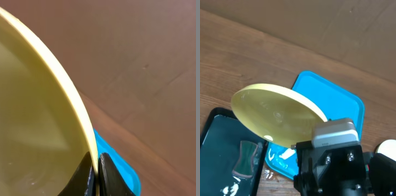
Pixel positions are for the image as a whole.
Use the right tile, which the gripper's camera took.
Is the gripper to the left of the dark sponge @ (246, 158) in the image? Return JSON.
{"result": false}

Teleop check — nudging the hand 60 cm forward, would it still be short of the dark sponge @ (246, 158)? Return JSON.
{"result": false}

